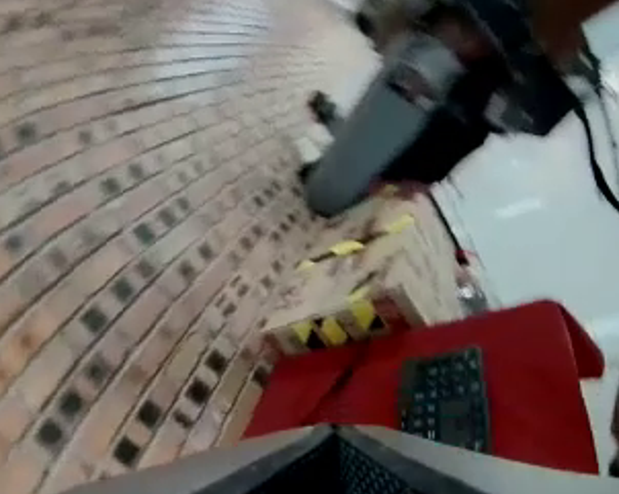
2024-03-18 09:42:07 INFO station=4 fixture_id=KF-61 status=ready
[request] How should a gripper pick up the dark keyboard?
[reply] Grip it gently by its edges.
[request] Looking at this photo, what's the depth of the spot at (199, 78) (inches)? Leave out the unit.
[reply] 36.8
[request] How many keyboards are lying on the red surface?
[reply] There is one keyboard on it.
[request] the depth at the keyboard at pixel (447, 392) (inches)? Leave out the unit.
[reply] 14.2
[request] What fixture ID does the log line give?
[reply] KF-61
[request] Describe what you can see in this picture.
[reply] The view is tilted and blurry, with a red surface holding a dark keypad or keyboard and a pale box-like object with yellow and black markings beside it. A grey and black robot arm or similar machine part reaches in from the upper right. A large surface of pinkish tiles or panels with dark squares fills the left side.
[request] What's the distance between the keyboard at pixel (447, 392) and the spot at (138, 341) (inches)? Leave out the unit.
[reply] 20.9
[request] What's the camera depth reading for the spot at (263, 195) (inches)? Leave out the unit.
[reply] 38.9
